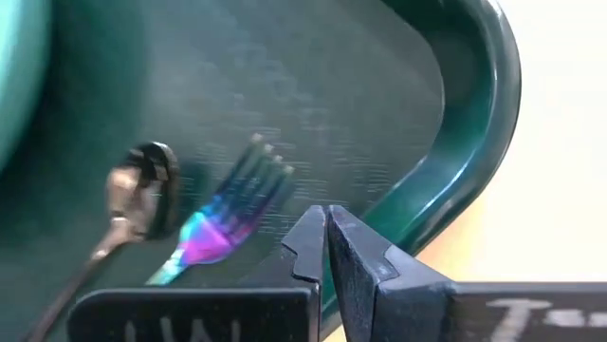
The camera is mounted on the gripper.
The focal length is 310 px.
range to the spoon: 153mm.
